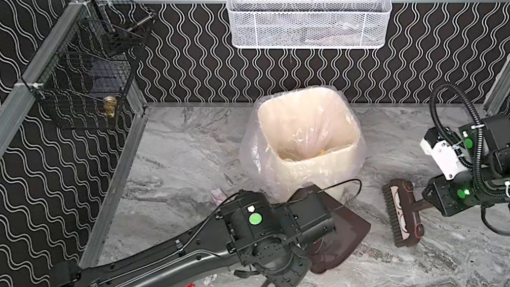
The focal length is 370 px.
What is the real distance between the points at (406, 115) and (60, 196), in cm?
99.8
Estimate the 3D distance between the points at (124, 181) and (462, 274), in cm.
93.3
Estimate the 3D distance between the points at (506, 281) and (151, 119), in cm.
109.7
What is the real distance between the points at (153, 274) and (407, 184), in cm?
55.3
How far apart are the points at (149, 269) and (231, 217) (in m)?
0.108
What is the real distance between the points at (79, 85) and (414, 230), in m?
0.883
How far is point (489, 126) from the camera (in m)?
0.513
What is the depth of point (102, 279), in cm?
41.2
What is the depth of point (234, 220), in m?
0.454
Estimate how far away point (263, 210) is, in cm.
46.6
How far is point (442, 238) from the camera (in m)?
0.940
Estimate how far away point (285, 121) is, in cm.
93.1
